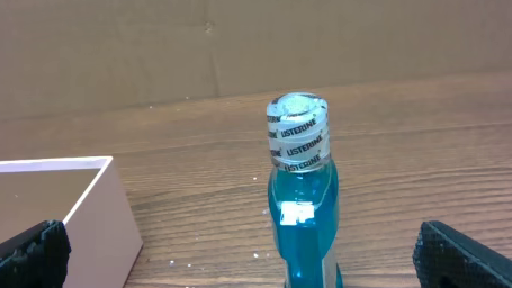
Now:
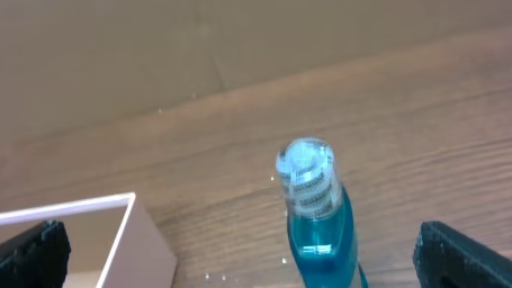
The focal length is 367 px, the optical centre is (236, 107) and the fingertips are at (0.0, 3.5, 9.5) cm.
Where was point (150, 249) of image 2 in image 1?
[116, 217]
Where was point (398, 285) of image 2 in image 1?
out of view
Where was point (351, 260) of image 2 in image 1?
[330, 227]
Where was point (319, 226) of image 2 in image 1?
[302, 181]
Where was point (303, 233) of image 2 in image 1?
[284, 184]
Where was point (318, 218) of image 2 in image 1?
[303, 169]
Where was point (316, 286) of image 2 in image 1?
[290, 250]
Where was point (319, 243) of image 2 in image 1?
[300, 198]
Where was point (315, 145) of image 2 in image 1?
[309, 98]
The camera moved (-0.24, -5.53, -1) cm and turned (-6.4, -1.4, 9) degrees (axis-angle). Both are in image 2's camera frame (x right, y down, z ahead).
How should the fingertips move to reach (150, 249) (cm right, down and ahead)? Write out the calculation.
Same point in image 1: (116, 217)
Lens distortion: small
Without the rotation = (116, 217) rotated by (6.4, 1.4, -9) degrees = (144, 189)
Parallax in y = 189 - 249 = -60 px
Pixels from centre = 189 - 107 = 82 px
Depth = (focal length · move down - pixels from centre · move ahead) / parallax = (367 · (-5.53) - 82 · (-1)) / (-60) = (-2029.51 - (-82)) / (-60) = -1947.51 / (-60) = 32.5 cm
Right of the camera = (x - centre x) · depth / focal length = (150 - 236) · 32.5 / 367 = -7.6 cm
Down from the camera = (y - centre y) · depth / focal length = (249 - 107) · 32.5 / 367 = 12.6 cm
Offset = (right, down, depth) - fingertips = (-7.6, 12.6, 32.5) - (0.0, 3.5, 9.5) = (-7.6, 9.1, 23.0) cm
Is that point where the fingertips would close? no
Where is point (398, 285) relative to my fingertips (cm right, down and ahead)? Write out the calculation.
Same point in image 1: out of view, so can't triangulate
Depth ≈ 29.4 cm
Right of the camera ≈ 13.2 cm
Down from the camera ≈ 14.4 cm
Offset = (right, down, depth) - fingertips = (13.2, 14.4, 29.4) - (0.0, 3.5, 9.5) = (13.2, 10.9, 19.9) cm
Is that point where the fingertips would close? no
